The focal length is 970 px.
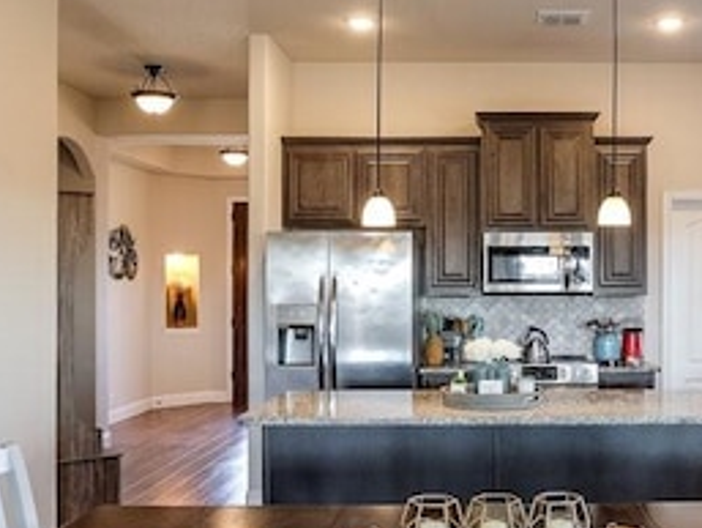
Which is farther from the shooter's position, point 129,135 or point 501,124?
point 129,135

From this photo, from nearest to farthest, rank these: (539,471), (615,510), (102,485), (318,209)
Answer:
(615,510) < (539,471) < (102,485) < (318,209)

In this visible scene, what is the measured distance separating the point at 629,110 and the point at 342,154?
6.74 feet

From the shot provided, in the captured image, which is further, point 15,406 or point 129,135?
point 129,135

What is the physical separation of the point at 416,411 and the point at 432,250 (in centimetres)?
257

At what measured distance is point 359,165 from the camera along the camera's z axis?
262 inches

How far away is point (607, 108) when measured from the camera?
22.1 ft

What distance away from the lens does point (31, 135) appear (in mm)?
4772

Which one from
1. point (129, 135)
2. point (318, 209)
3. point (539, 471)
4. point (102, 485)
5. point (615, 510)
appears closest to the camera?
point (615, 510)

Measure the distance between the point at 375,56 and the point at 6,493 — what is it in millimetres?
3810

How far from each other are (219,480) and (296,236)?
2.35 metres

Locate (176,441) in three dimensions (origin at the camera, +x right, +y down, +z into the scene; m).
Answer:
(-1.56, 1.66, 9.40)

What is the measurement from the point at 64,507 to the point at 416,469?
7.41ft

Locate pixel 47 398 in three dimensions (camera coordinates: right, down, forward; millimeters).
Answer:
(-1367, 635, 4863)

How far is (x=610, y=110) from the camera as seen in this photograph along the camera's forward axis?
672 cm

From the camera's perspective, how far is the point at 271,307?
5.99 meters

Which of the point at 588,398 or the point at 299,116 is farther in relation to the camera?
the point at 299,116

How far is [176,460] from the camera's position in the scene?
8.39 metres

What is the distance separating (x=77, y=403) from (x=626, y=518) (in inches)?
270

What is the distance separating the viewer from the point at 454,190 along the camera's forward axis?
21.5 feet

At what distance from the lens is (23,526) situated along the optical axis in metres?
2.72

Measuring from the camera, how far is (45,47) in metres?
5.01

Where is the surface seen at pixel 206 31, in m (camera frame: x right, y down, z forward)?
(-0.83, -1.40, 6.28)
